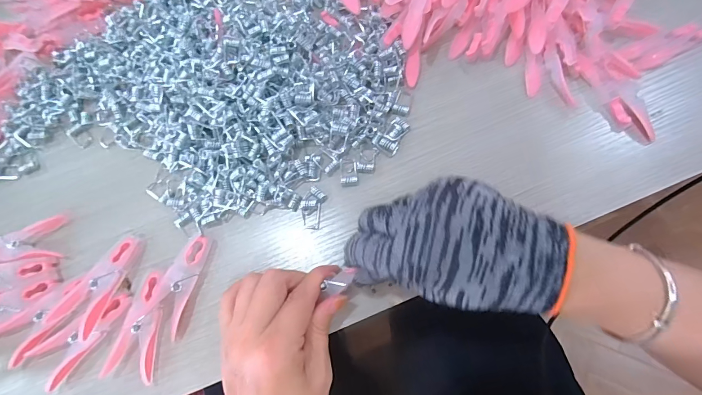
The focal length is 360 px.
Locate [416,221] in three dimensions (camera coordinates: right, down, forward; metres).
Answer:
(0.037, 0.013, 0.205)

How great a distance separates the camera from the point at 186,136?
0.30m

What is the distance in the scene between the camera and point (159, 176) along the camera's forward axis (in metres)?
0.31

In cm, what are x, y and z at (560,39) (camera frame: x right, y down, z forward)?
(17.9, -13.5, 30.8)

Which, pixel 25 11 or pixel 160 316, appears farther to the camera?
pixel 25 11

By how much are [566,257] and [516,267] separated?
0.096 feet

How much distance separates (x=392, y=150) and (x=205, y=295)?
0.19 metres

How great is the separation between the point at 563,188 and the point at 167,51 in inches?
14.21

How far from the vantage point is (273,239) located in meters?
0.29

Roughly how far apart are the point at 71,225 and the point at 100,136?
0.08 meters

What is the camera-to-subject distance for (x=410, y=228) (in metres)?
0.20

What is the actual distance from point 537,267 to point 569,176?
13.3 cm

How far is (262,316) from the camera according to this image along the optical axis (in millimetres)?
233

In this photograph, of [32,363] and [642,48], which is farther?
[642,48]

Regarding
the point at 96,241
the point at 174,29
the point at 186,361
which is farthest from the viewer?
the point at 174,29

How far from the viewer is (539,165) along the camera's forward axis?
0.30m

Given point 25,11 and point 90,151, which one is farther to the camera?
point 25,11

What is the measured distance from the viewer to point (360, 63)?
314mm

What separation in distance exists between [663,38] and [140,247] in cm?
47.9

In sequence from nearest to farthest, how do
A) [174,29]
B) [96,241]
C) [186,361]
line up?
[186,361] < [96,241] < [174,29]

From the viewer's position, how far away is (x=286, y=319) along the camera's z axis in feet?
0.75

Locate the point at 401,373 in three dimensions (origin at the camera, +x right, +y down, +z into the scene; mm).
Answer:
(67, 235, 482)

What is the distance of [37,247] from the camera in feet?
0.99
